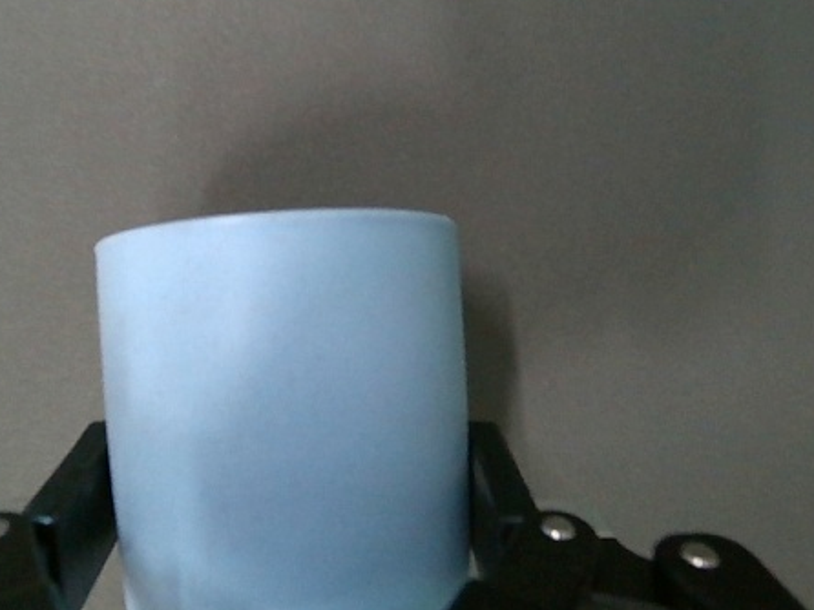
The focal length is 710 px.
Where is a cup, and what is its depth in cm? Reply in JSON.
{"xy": [283, 347], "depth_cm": 11.4}
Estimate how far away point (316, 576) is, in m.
0.113
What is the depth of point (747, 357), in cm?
18.0
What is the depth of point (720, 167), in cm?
18.0
